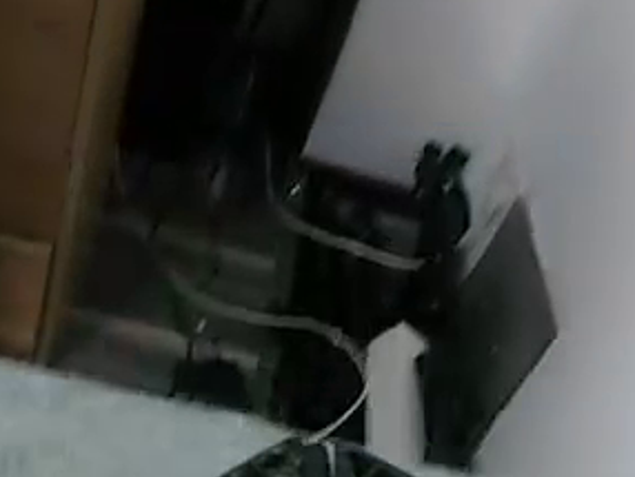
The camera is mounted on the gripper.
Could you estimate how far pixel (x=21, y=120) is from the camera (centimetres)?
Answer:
About 109.9 centimetres.
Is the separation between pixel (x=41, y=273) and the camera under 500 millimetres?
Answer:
No.
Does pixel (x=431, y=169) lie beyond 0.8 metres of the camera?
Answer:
Yes.
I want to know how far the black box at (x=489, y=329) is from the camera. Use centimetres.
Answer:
About 120.9 centimetres.
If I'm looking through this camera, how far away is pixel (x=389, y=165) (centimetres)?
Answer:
About 152.8 centimetres.
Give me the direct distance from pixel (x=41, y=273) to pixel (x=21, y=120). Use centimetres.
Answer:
About 20.7 centimetres.
